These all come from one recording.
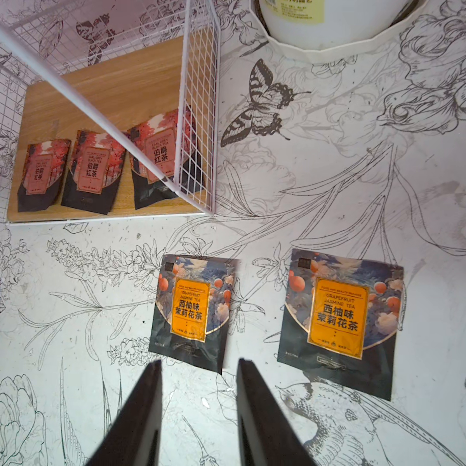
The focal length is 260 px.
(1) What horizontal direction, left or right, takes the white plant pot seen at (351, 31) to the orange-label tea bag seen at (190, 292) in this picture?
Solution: left
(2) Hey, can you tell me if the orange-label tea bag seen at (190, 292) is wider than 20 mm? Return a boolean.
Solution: true
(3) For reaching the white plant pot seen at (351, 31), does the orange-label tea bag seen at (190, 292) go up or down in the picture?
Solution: up
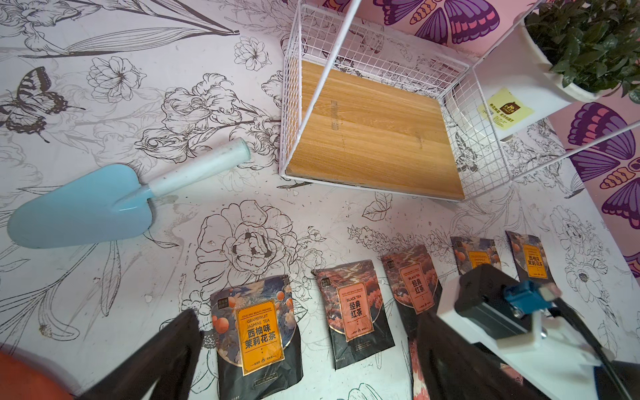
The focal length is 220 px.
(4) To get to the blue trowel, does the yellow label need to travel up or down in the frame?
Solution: up
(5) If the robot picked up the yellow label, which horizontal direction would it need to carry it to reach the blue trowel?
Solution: left
